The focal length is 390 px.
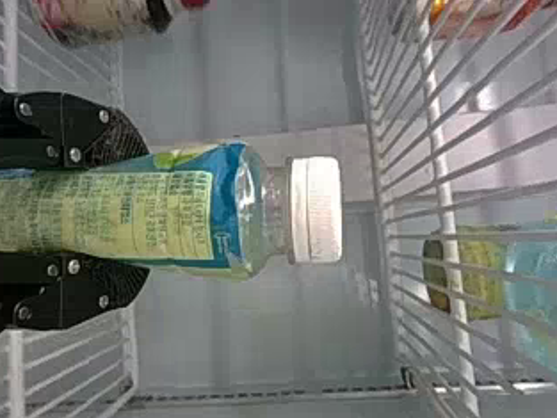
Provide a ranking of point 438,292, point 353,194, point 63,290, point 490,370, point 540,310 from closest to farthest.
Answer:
point 63,290 → point 540,310 → point 490,370 → point 438,292 → point 353,194

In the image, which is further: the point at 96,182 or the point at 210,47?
the point at 210,47

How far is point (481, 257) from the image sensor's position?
241 mm

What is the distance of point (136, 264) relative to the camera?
0.147 metres

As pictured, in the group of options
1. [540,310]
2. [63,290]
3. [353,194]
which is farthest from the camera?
[353,194]

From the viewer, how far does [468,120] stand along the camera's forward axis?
0.409 metres

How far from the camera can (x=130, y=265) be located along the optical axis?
0.164 metres

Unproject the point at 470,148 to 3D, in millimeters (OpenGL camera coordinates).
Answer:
(201, 64, -407)

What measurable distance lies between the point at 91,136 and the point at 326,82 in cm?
35.0

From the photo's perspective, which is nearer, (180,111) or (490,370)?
(490,370)

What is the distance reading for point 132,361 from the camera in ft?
1.316

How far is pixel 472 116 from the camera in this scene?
1.345ft

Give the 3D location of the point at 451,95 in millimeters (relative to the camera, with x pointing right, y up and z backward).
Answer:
(194, 128, -436)

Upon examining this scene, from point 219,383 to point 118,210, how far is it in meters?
0.332

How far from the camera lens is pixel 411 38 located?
0.931ft

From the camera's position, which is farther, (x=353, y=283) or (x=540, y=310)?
(x=353, y=283)

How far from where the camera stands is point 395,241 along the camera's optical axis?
399mm

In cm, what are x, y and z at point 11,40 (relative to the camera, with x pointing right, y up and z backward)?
(-18.3, 11.6, -25.9)

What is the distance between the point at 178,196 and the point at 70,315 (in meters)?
0.055

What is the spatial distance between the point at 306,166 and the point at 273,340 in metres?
0.315

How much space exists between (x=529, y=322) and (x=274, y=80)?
0.370m

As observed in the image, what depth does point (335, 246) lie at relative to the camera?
14.0 centimetres

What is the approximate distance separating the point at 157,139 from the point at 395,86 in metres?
0.279
